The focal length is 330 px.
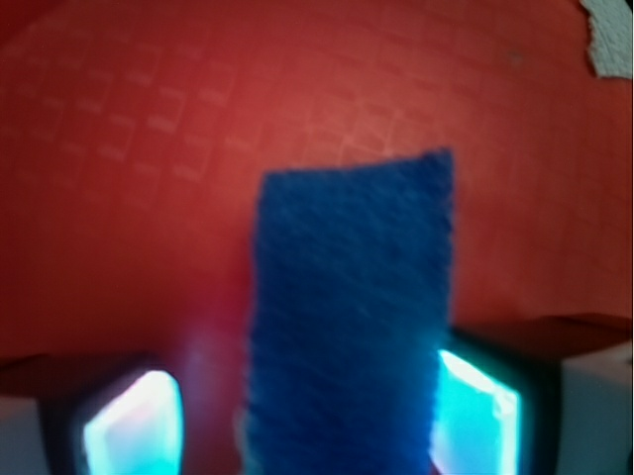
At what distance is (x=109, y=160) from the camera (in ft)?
0.259

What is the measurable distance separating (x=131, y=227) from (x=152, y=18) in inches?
2.18

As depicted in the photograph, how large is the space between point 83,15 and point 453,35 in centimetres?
9.9

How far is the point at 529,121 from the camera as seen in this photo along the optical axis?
0.078m

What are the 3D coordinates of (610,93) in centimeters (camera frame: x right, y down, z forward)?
(8.4, -4.1, 7.8)

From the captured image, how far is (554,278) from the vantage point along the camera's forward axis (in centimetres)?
7.4

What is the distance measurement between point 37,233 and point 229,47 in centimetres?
6.8

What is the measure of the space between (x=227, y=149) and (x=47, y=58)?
58mm

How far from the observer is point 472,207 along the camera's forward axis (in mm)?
77

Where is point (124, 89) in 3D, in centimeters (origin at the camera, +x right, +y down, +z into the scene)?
(-4.5, -3.9, 8.0)

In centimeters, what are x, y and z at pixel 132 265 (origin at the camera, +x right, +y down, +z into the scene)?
(-4.1, 0.6, 7.7)

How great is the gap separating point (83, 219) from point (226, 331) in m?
0.045

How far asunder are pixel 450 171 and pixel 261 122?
0.155 feet

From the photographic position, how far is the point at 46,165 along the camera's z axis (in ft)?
0.259

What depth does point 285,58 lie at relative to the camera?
0.080 metres

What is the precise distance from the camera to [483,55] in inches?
3.11

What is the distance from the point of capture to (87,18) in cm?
8.1

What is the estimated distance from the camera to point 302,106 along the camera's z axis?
7.9cm
